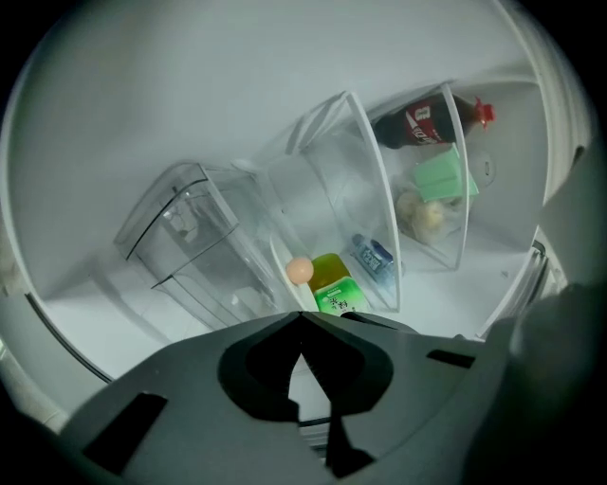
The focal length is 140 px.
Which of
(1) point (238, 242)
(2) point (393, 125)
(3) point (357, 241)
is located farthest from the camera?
(3) point (357, 241)

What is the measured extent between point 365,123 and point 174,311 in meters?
0.314

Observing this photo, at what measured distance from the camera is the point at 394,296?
12.20 inches

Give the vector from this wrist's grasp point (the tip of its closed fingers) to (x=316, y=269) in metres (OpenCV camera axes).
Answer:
(0.034, 0.022, 0.283)

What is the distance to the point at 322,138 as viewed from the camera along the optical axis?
34.5 cm

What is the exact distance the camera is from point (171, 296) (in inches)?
4.95

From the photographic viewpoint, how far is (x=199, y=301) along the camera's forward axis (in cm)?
13.5

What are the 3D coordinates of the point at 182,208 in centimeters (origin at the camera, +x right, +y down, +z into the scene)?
(-9.8, -2.8, 9.7)

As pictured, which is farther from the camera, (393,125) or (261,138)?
(393,125)

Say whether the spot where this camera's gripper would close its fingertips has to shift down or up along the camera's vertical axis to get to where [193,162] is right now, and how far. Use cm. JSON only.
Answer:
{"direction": "up", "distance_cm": 12.3}

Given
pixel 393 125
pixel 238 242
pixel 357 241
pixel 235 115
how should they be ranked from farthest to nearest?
pixel 357 241
pixel 393 125
pixel 238 242
pixel 235 115

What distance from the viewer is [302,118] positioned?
14.1cm

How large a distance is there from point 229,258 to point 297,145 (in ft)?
0.901

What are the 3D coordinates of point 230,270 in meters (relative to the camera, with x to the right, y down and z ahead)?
(-0.069, 0.027, 0.131)

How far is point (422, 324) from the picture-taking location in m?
0.227

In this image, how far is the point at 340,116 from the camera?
20.0cm

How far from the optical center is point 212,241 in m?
0.116

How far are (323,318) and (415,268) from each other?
381mm

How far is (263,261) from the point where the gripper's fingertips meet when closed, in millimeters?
75

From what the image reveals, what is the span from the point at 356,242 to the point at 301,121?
40.3cm

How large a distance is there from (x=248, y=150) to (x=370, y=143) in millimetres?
147

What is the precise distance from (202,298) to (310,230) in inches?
14.58

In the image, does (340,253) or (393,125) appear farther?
(340,253)

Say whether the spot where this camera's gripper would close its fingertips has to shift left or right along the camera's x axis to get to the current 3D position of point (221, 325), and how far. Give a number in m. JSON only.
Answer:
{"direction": "left", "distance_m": 0.110}

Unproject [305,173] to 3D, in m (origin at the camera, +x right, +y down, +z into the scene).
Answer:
(0.013, -0.196, 0.385)

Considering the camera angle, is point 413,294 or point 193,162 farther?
point 413,294

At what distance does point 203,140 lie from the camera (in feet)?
0.253
